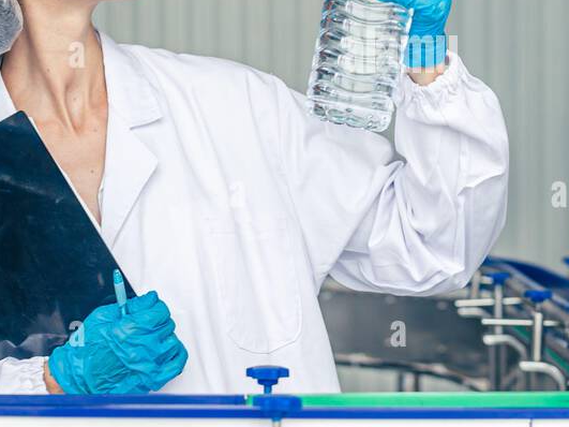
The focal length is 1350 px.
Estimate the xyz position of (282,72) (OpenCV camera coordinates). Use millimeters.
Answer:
(-10, -621, 5965)

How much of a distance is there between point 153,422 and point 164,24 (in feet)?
15.7

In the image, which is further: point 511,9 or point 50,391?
point 511,9

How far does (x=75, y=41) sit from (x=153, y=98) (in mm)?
145

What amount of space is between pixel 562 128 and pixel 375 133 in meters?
4.28

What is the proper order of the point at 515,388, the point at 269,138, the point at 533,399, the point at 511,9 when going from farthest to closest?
the point at 511,9 > the point at 515,388 > the point at 269,138 > the point at 533,399

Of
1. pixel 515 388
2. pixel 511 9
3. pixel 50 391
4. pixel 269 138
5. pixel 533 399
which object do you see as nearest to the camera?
pixel 533 399

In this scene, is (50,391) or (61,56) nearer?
(50,391)

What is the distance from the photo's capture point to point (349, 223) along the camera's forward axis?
5.94 ft

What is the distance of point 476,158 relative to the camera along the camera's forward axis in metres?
1.61

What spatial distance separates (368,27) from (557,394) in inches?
28.0

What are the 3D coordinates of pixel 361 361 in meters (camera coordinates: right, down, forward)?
(0.19, 0.37, 3.40)

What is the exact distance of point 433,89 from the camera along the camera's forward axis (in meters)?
1.54

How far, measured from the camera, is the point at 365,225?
1.82 meters

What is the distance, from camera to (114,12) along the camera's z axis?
590 cm

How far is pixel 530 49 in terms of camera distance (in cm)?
591

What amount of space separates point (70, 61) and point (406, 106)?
1.79 ft

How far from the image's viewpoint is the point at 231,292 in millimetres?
1788

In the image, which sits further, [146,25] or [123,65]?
[146,25]

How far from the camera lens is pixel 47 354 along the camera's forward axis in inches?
67.4

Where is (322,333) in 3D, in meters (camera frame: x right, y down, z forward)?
(0.05, 0.16, 1.82)

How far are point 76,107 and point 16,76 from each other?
100 millimetres

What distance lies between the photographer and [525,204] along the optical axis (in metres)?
5.93
